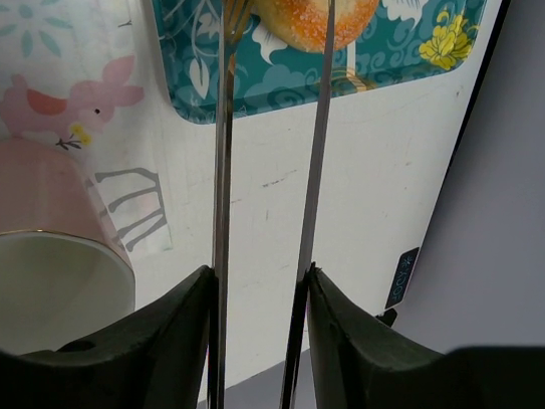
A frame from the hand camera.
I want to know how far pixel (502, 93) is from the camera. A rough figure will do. 40cm
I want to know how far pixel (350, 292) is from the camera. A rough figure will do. 49cm
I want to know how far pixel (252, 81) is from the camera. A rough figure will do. 27cm
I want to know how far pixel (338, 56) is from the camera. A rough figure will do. 29cm
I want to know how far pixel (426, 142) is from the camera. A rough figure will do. 40cm
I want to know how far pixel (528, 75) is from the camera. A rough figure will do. 37cm
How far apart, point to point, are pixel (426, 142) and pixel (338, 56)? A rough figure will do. 16cm
